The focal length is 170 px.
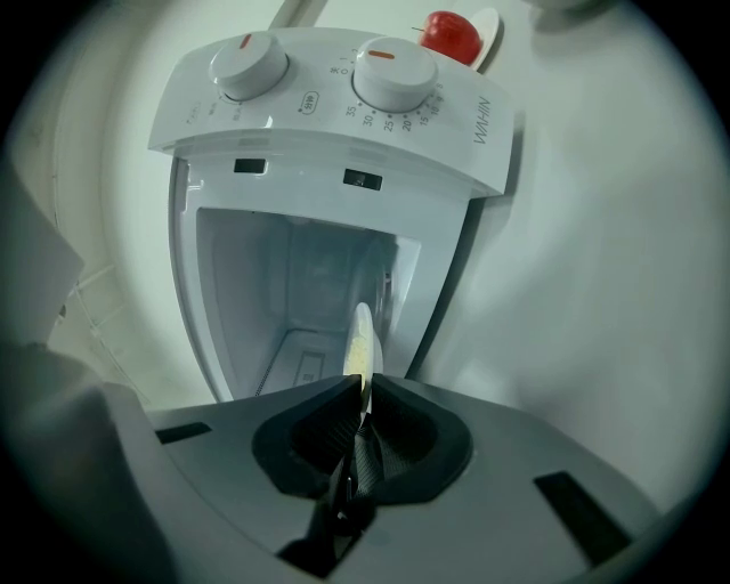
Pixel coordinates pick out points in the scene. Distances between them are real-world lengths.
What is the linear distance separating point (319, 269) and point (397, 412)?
357 mm

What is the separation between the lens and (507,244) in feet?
0.319

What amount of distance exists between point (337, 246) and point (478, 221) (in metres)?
0.300

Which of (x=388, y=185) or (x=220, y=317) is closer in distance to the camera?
(x=388, y=185)

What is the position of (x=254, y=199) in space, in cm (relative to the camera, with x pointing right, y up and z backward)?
(-7.6, 6.3, -10.0)

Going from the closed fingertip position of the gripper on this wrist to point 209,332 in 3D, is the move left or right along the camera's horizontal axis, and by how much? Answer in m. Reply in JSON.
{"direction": "left", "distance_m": 0.147}

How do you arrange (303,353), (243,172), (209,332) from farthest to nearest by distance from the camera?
(303,353) → (209,332) → (243,172)

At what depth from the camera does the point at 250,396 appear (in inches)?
8.49

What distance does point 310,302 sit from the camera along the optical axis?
422 millimetres

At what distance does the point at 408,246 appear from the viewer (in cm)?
14.6

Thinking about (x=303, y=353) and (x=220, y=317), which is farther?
(x=303, y=353)

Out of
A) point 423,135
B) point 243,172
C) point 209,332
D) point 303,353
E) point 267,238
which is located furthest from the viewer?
point 303,353

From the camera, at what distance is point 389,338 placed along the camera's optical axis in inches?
6.20

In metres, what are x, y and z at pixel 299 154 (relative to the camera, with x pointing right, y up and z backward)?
(-0.042, 0.085, -0.089)

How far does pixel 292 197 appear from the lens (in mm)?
102

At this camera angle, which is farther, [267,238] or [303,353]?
[303,353]

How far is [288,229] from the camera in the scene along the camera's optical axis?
33.3 centimetres

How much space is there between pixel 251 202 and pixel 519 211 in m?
0.181

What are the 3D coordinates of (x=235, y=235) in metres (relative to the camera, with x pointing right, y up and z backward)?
(-0.141, 0.059, -0.158)

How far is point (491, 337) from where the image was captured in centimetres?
10.2

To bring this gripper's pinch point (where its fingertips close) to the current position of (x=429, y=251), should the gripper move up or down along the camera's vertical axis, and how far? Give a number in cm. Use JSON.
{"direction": "up", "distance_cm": 8.2}

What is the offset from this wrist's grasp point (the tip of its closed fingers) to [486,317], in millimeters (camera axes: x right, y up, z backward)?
(94, 33, -3)

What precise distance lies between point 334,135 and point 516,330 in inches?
5.81

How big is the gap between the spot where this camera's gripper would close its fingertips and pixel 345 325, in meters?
0.361

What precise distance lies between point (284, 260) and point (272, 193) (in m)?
0.279

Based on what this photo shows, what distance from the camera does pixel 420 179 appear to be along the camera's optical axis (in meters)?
0.101

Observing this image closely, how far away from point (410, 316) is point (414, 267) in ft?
0.143
